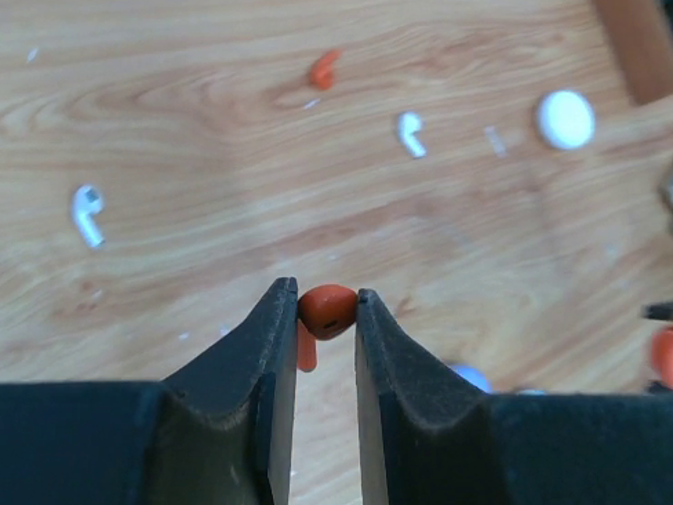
- What distance separates the orange-red earbud at [327, 309] from the camera, in cm? Digits only.
= 14.0
- Please tell me the depth of the surface at [622, 192] as seen from the camera. (Unit: cm) Digits only.
= 48.1
- If you measured from the camera, would the surface at [618, 316] or the surface at [37, 467] be closer?
= surface at [37, 467]
